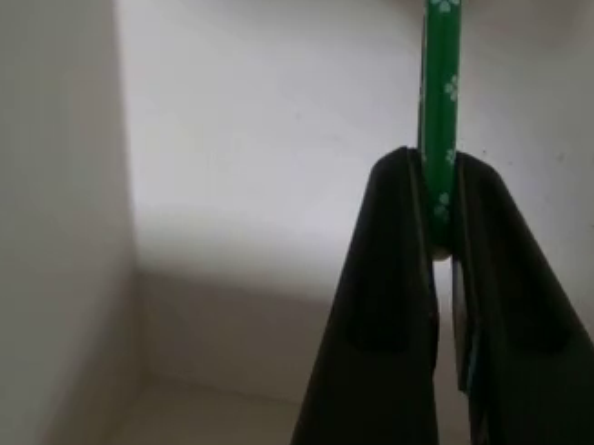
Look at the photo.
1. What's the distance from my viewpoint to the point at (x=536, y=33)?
The camera is 146 millimetres from the point at (x=536, y=33).
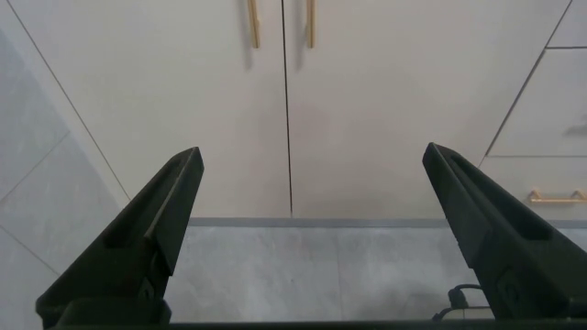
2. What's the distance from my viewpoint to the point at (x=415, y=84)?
The camera is 484 millimetres from the point at (x=415, y=84).
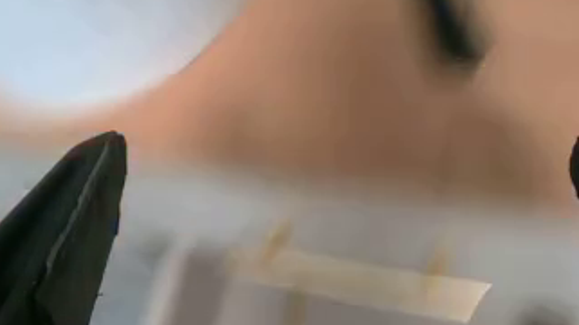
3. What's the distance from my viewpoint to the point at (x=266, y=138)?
The camera is 235 millimetres from the point at (x=266, y=138).
